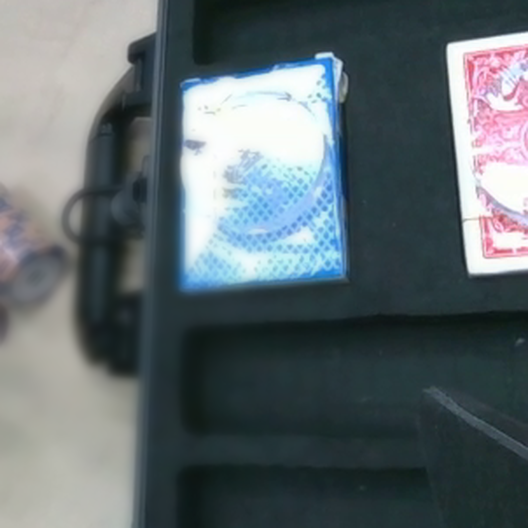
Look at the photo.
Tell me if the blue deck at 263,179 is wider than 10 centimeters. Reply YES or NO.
NO.

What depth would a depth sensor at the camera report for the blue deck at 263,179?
~29.1 centimeters.

